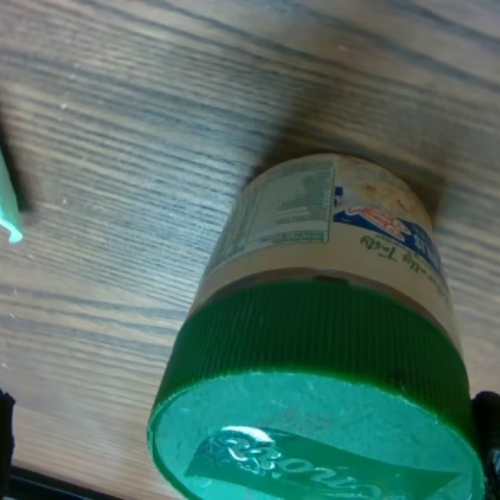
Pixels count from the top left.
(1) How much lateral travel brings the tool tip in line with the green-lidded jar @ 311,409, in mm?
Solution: 11 mm to the right, more or less.
